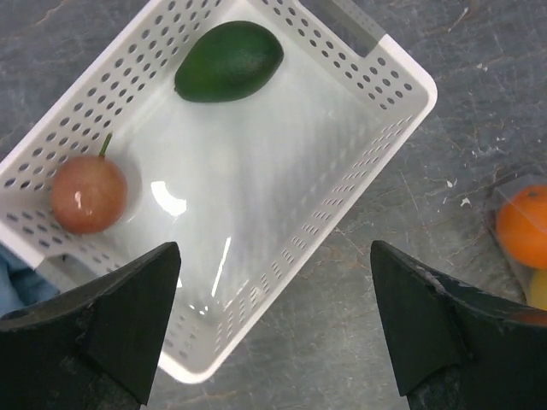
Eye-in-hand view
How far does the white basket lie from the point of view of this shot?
~255 millimetres
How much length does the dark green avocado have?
~87 millimetres
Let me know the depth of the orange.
~293 millimetres
